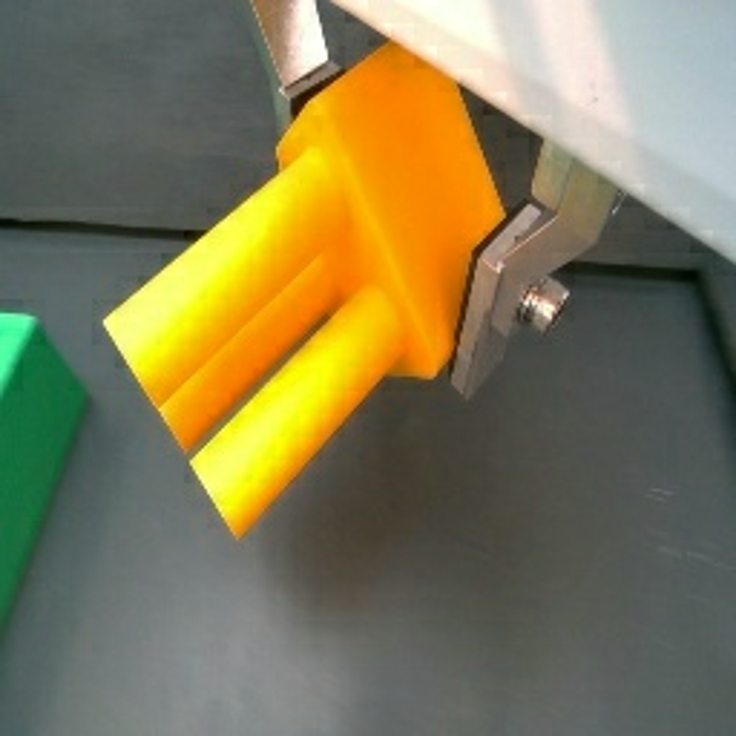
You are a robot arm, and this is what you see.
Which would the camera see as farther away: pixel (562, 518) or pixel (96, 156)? Pixel (96, 156).
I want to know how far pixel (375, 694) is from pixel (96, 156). 11.2 in.
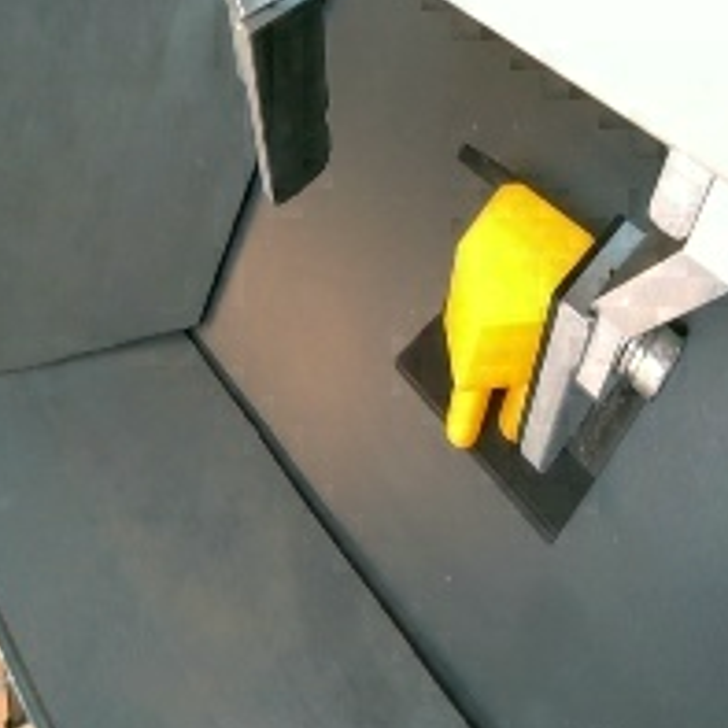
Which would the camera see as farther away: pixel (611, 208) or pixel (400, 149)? Pixel (400, 149).
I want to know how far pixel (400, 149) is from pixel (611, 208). 5.4 in.
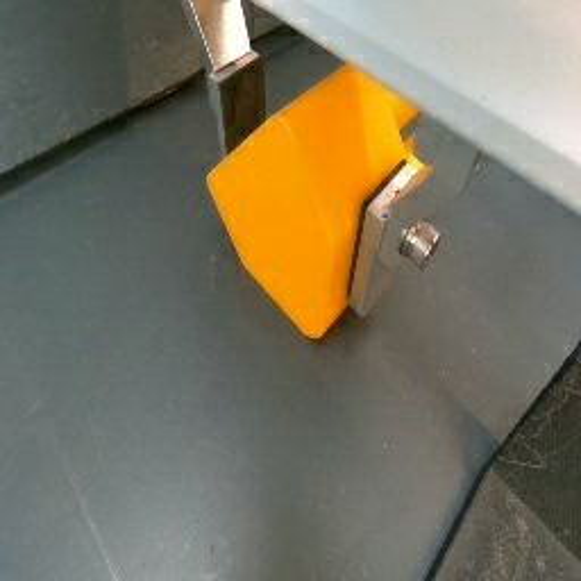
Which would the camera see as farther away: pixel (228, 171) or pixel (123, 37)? Pixel (123, 37).
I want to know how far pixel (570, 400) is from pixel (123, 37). 8.9 in.
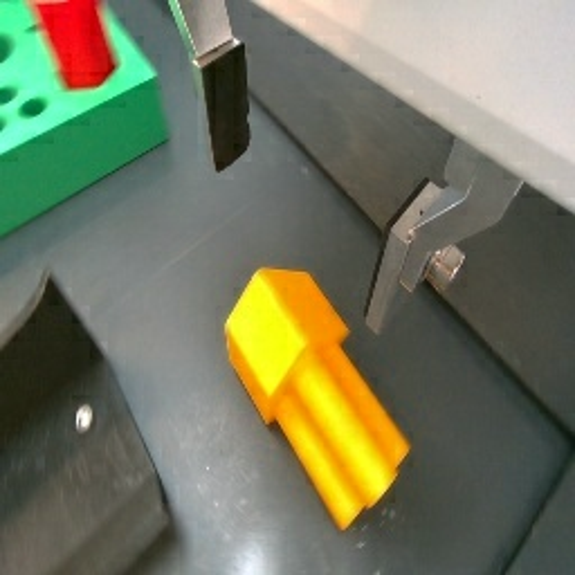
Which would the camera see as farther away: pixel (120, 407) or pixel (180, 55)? Pixel (180, 55).
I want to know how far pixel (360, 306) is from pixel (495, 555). 5.3 in.
